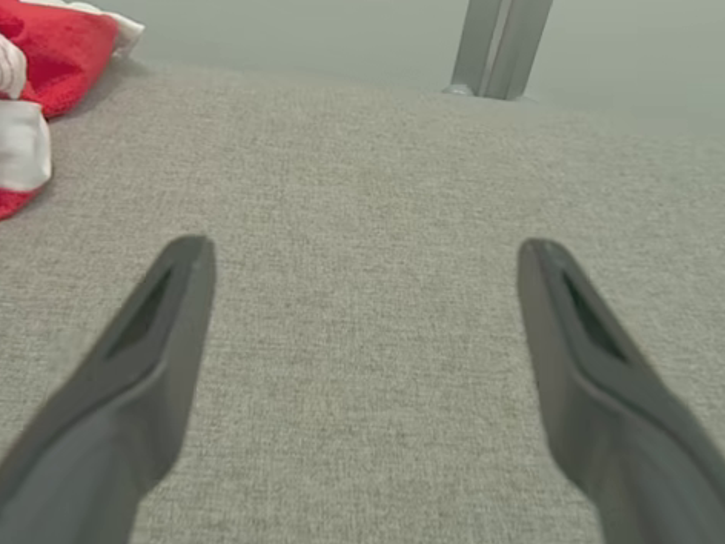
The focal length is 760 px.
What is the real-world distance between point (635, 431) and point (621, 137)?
1.277 ft

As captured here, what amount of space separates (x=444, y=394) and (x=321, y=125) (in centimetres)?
18.3

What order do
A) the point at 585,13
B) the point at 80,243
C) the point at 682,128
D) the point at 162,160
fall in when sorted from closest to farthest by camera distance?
1. the point at 80,243
2. the point at 162,160
3. the point at 682,128
4. the point at 585,13

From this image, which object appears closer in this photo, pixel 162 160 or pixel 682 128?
pixel 162 160

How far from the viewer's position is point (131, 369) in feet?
0.26

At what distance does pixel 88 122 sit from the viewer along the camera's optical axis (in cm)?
34.8

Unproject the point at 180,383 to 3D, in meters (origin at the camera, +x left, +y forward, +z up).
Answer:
(0.021, 0.088, -0.013)

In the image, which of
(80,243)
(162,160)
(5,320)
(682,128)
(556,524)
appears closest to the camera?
(556,524)

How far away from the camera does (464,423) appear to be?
238 millimetres

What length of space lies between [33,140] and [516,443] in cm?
20.7

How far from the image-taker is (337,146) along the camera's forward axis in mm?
361

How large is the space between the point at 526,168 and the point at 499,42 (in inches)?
16.05

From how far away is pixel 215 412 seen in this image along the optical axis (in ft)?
0.75

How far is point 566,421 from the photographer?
8.6 cm

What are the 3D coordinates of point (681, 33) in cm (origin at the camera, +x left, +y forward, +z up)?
(-31.1, 72.7, 23.4)

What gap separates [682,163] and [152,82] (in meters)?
0.29

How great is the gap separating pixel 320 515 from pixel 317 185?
0.16 meters

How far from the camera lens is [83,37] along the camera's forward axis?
34.6 centimetres

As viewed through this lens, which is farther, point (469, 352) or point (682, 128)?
point (682, 128)

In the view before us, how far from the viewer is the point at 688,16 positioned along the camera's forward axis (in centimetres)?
71.7

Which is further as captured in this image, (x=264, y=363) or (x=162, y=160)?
(x=162, y=160)

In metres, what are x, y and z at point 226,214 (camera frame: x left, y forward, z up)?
(0.055, 0.302, 0.024)

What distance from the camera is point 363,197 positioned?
326mm
